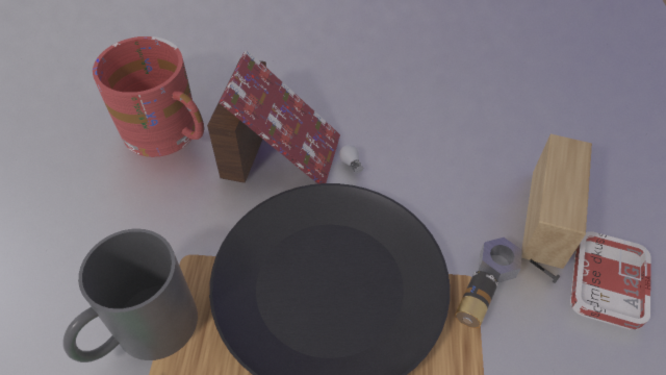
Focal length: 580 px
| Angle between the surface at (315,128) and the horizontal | 46° |
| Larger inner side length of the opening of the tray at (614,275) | 3.3 inches |
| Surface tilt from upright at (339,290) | 90° |
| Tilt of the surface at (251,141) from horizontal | 90° |
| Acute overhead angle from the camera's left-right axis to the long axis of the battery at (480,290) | 61° |
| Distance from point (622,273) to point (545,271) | 3.1 inches |
